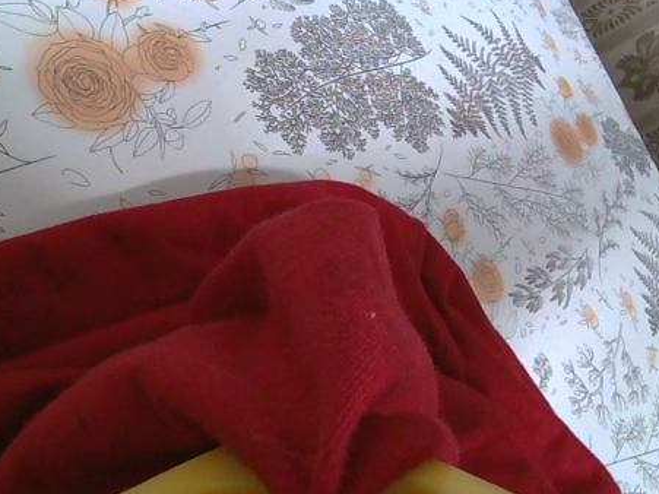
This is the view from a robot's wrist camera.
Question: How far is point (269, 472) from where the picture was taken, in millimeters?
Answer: Close to 72 mm.

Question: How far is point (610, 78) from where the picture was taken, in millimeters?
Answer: Close to 594 mm.

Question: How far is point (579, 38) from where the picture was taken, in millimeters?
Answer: Close to 527 mm.

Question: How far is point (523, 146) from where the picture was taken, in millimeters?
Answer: Close to 414 mm.

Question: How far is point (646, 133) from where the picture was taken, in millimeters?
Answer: Close to 593 mm.

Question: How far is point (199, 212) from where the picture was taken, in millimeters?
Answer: Close to 217 mm.

